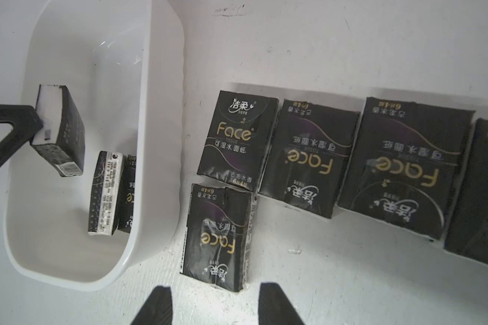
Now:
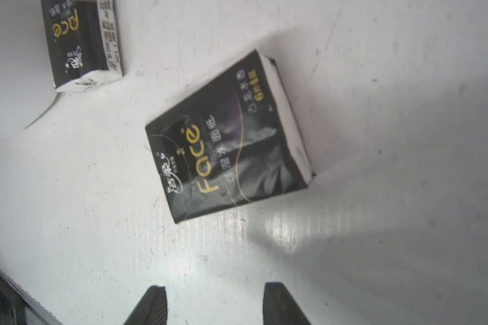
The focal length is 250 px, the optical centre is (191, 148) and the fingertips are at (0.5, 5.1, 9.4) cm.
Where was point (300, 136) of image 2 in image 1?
out of view
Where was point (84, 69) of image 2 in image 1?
[225, 285]
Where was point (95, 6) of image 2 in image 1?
[245, 236]
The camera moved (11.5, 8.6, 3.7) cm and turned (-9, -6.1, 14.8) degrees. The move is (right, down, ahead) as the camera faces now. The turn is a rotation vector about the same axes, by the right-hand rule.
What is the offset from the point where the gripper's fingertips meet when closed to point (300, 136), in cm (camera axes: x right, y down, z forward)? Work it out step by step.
In image 1: out of view, so can't triangulate
Estimated depth ~ 9.3 cm
Right of the camera = (x - centre x) * depth / focal length = (300 - 191) * 9.3 / 250 = 4.1 cm
Down from the camera = (y - centre y) * depth / focal length = (136 - 148) * 9.3 / 250 = -0.4 cm
From the fingertips = (right, down, depth) - fingertips = (4.1, -0.4, 9.3) - (0.5, 5.1, 9.4) = (3.6, -5.5, -0.1) cm
Would the fingertips close on that exact spot? no
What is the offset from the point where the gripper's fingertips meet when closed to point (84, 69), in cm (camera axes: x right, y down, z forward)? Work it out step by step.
In image 1: (225, 285)
Lens distortion: small
Without the rotation = (225, 285) rotated by (9, 6.1, -14.8) degrees = (277, 225)
Shift in x = 277 - 84 = 193 px
Pixels from centre = 277 - 191 = 86 px
Depth = (focal length * move right - pixels from centre * move ahead) / shift = (250 * 11.5 - 86 * 3.7) / 193 = (2875 - 318.2) / 193 = 2556.8 / 193 = 13.2 cm
Right of the camera ~ -5.8 cm
Down from the camera ~ -3.9 cm
From the fingertips = (right, down, depth) - fingertips = (-5.8, -3.9, 13.2) - (0.5, 5.1, 9.4) = (-6.3, -9.0, 3.8) cm
Would the fingertips close on that exact spot? no
